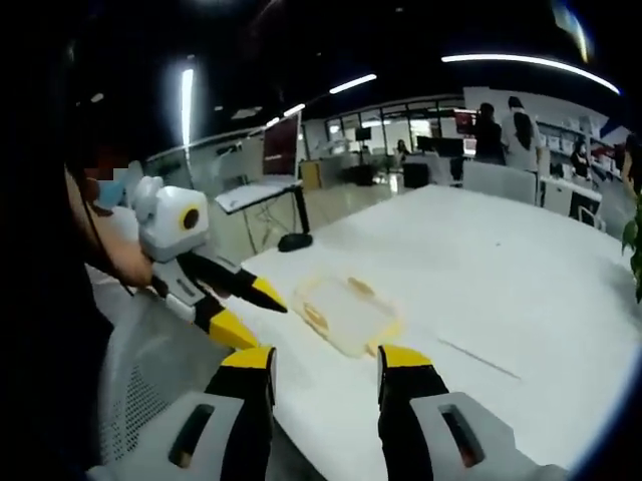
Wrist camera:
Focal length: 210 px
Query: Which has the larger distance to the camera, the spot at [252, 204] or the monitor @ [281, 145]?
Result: the monitor @ [281, 145]
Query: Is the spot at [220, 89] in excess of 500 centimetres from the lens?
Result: no
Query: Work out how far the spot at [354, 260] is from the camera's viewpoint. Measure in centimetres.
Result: 48.1 centimetres
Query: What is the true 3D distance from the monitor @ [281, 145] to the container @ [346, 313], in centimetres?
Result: 64.7 centimetres
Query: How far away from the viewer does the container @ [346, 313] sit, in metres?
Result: 0.332 metres
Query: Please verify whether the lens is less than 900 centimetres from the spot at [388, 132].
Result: yes
